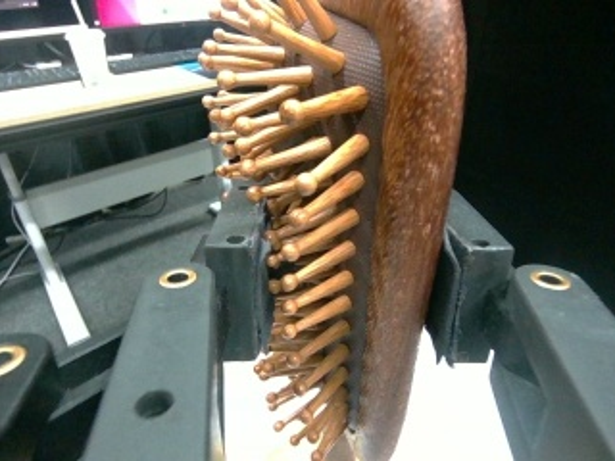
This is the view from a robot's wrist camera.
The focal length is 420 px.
Query: More than 1.9 inches wide: is that true of the cup seen at (85,39)? Reply YES or NO.
Result: YES
Query: What is the distance between the camera and the cup seen at (85,39)? A rough figure will do.
Result: 41 inches
